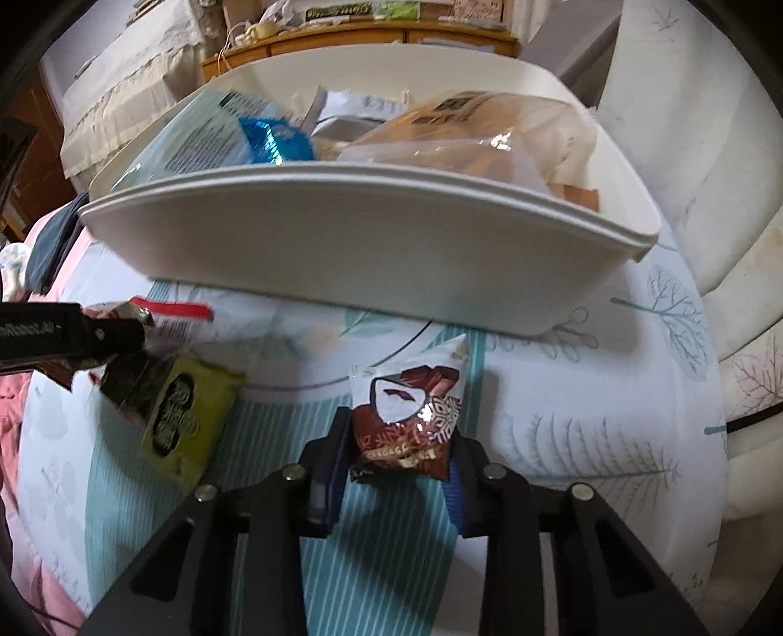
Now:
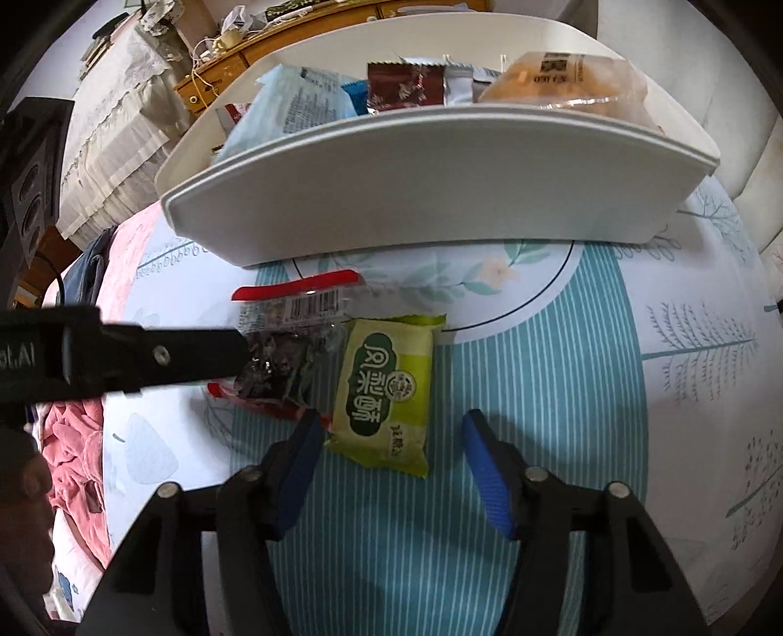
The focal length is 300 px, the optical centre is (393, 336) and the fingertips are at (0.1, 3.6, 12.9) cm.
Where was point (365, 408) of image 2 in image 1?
[163, 434]
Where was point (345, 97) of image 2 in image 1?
[243, 133]
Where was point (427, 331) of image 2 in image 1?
[226, 384]
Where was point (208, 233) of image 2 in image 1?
[114, 245]
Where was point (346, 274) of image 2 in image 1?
[200, 308]
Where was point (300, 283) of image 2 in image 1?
[168, 307]
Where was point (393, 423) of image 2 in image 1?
[177, 454]
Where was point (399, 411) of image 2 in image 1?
[184, 446]
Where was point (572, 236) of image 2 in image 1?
[430, 314]
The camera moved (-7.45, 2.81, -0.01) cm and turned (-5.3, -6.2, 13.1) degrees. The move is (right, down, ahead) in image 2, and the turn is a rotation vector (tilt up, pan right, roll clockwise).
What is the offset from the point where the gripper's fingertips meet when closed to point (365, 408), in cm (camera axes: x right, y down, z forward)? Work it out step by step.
Same point in image 1: (163, 434)
Lens distortion: too large to triangulate
Depth by eye ≈ 12.2 cm
Right of the camera = (x − centre x) × depth ÷ focal length = (365 − 393) × 12.2 ÷ 300 = -1.1 cm
Down from the camera = (y − centre y) × depth ÷ focal length = (408 − 336) × 12.2 ÷ 300 = 2.9 cm
From the fingertips = (right, down, depth) − fingertips = (-1.1, 2.9, 12.2) − (0.1, 3.6, 12.9) = (-1.2, -0.7, -0.7) cm
Between the fingers? yes
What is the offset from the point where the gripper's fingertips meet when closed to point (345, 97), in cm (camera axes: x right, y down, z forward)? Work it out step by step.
Same point in image 1: (243, 133)
Lens distortion: too large to triangulate
Depth by eye ≈ 13.6 cm
Right of the camera ≈ -2.9 cm
Down from the camera ≈ -14.5 cm
From the fingertips = (right, down, depth) − fingertips = (-2.9, -14.5, 13.6) − (0.1, 3.6, 12.9) = (-3.0, -18.1, 0.7) cm
Between the fingers? no
